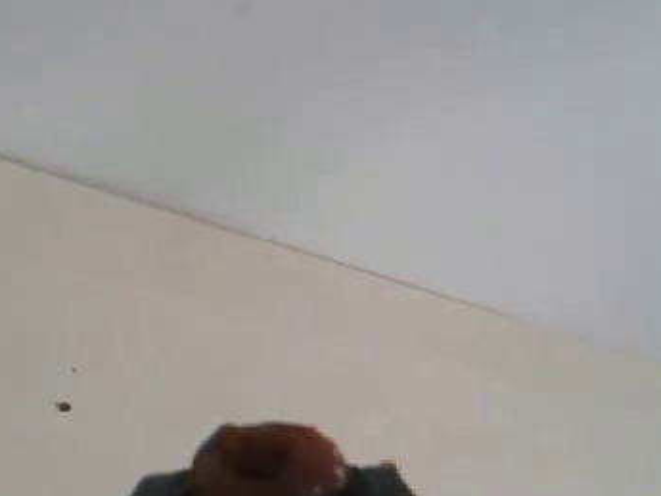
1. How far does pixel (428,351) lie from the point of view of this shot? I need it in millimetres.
Pixel (428,351) appears at a camera distance of 551 millimetres.
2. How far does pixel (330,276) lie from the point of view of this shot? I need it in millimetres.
Pixel (330,276) appears at a camera distance of 521 millimetres.
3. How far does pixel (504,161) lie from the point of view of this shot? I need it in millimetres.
Pixel (504,161) appears at a camera distance of 476 millimetres.
